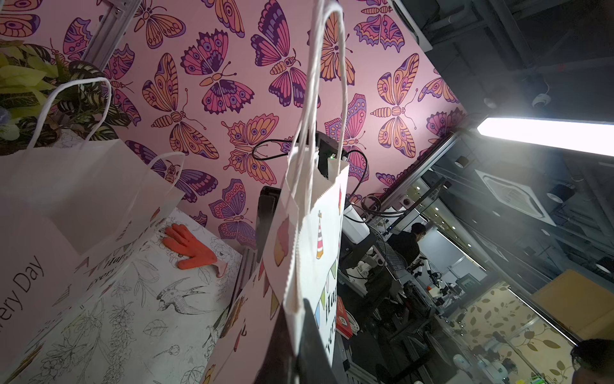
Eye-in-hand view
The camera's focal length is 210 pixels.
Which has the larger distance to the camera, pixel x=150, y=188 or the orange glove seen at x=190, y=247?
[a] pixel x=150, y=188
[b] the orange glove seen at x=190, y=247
b

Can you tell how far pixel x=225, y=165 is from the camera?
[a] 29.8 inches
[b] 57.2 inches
a

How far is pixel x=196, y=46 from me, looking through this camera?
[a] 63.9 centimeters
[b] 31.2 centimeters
a

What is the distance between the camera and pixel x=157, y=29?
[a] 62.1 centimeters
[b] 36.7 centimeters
a

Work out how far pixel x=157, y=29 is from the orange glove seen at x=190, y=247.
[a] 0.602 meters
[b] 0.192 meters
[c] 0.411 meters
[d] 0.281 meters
a

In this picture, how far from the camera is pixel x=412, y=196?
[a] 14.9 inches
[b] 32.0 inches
b

